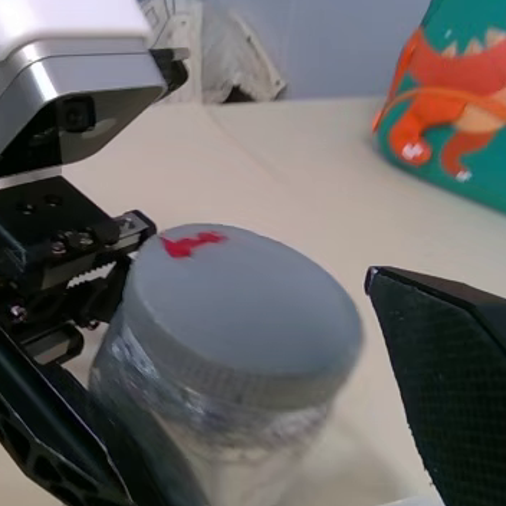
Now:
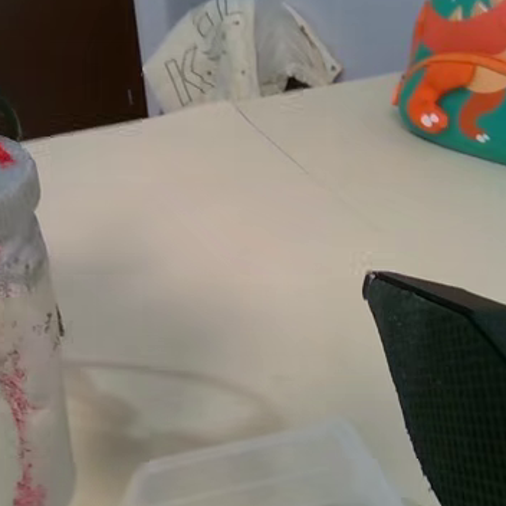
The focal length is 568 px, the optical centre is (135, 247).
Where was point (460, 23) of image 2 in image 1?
[453, 60]
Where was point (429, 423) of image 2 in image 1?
on the gripper
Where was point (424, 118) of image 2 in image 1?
[407, 149]
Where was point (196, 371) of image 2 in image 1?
hidden
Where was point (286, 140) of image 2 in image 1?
[265, 152]
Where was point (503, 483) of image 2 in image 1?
on the gripper
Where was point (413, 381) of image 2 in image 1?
on the gripper
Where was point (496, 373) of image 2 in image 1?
on the gripper
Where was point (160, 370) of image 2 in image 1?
hidden
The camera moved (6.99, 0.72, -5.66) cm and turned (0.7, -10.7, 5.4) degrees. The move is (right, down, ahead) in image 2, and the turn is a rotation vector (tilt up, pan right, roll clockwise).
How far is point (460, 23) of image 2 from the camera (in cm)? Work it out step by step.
Match in image 1: (453, 60)
Lens distortion: small
Corrected for the turn = (453, 60) rotated by (-0.7, 10.7, -5.4) degrees = (586, 5)
Shift in x = 586 - 460 = 126 px
Pixels from centre = 586 - 135 = 451 px
Depth = (focal length · move right - pixels from centre · move ahead) / shift = (568 · 6.99 - 451 · (-5.66)) / 126 = (3970.32 - (-2552.66)) / 126 = 6522.98 / 126 = 51.8 cm
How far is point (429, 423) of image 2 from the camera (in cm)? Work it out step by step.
Match in image 1: it moves with the camera, so can't triangulate
Depth ≈ 8.2 cm
